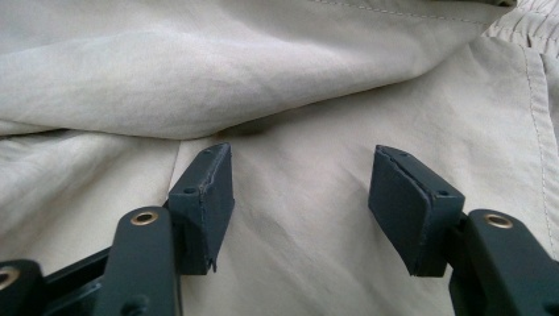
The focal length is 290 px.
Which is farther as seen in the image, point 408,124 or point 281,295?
point 408,124

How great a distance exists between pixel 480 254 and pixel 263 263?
0.283 feet

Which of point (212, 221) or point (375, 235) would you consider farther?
point (375, 235)

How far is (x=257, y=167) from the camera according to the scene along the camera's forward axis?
0.137 m

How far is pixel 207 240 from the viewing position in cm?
7.8

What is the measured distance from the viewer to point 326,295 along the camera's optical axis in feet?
0.388

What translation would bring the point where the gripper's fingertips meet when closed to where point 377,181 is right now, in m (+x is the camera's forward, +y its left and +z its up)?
(-0.010, -0.027, 0.000)

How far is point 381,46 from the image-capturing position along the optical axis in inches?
5.93

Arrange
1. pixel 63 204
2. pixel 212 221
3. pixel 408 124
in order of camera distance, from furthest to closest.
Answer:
pixel 408 124, pixel 63 204, pixel 212 221

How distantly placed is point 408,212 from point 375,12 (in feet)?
0.400

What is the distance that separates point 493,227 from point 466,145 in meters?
0.095

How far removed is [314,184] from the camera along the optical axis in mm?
140

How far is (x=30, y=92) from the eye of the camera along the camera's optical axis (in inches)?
5.14

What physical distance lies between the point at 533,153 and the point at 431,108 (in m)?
0.052

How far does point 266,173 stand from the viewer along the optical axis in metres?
0.135

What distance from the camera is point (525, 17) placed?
0.176 meters

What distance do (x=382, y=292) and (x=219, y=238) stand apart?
7.1 cm

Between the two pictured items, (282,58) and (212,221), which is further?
(282,58)

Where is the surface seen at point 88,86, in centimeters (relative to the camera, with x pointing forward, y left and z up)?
(13.0, 8.6, 3.3)

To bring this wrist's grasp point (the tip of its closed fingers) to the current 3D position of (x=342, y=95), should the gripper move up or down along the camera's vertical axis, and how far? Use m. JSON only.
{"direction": "up", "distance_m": 0.042}

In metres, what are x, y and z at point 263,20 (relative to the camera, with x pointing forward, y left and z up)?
(0.161, 0.009, 0.079)

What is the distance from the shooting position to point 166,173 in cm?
12.8

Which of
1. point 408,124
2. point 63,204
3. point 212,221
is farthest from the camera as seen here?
point 408,124

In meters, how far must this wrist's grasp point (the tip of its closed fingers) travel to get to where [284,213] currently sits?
0.028

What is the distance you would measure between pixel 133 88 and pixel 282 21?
0.088 metres

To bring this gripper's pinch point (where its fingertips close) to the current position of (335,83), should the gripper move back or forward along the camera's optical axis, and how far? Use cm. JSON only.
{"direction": "forward", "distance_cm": 2.8}

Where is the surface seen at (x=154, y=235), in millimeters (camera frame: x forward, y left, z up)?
(64, 28, -17)
